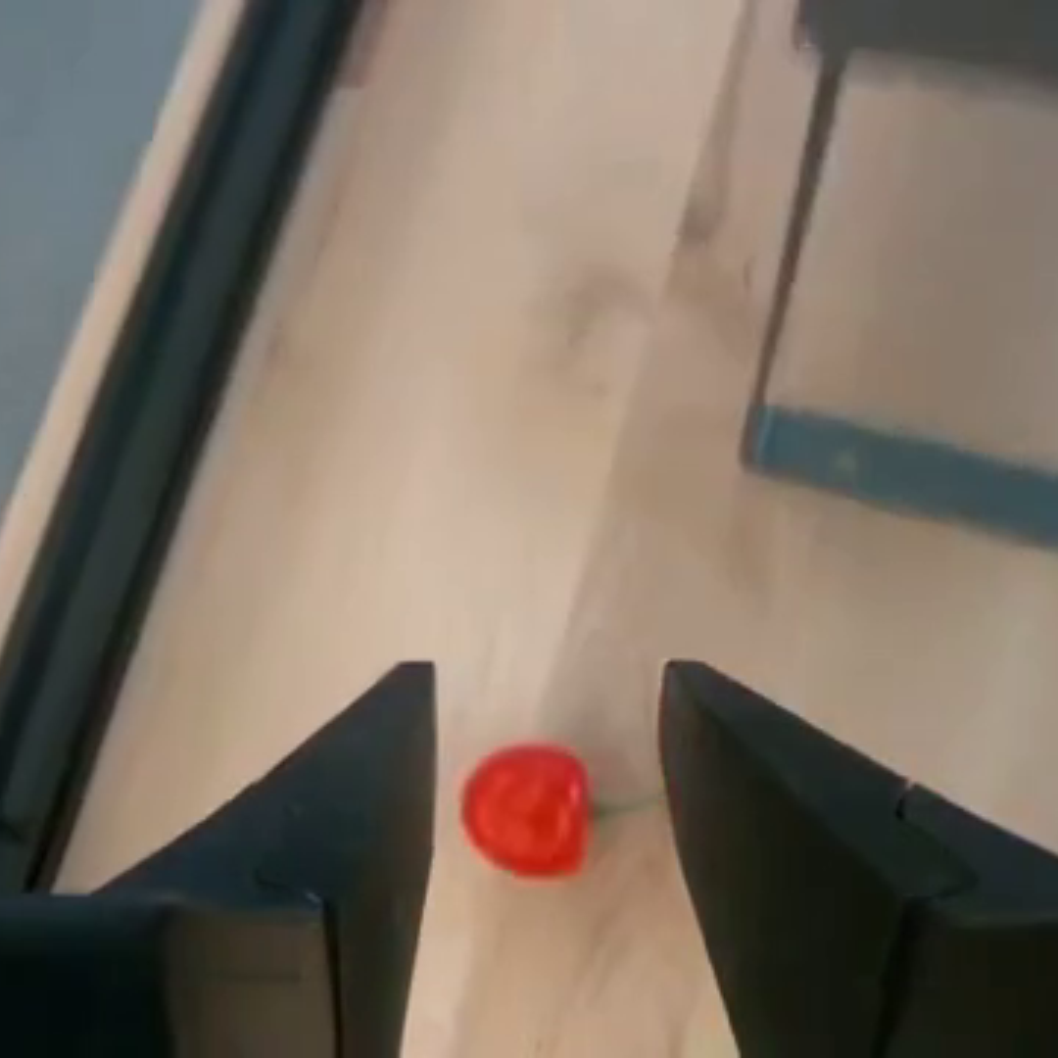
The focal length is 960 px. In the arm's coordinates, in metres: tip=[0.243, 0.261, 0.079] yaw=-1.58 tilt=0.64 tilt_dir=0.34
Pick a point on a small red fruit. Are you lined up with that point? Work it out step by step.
Small red fruit: at (530, 809)
Where the gripper would land, going straight down: (637, 735)
Offset right in the image ≈ -0.020 m
Offset up in the image ≈ -0.014 m
Image right, in the arm's axes = (cos(yaw), sin(yaw)) = (cos(-1.58), sin(-1.58)) = (-0.009, -1.000)
Image up, in the arm's axes = (-sin(yaw), cos(yaw)) = (1.000, -0.009)
Move = offset right × image right + offset up × image up = -0.020 × (-0.009, -1.000) + (-0.014) × (1.000, -0.009) = (-0.014, 0.020) m
Goal = tip + move = (0.243, 0.261) + (-0.014, 0.020) = (0.229, 0.281) m
Distance to move = √((-0.014)² + 0.020²) = 0.024 m
Lined up (within 0.02 m)? 0.024 ≥ 0.02, so no
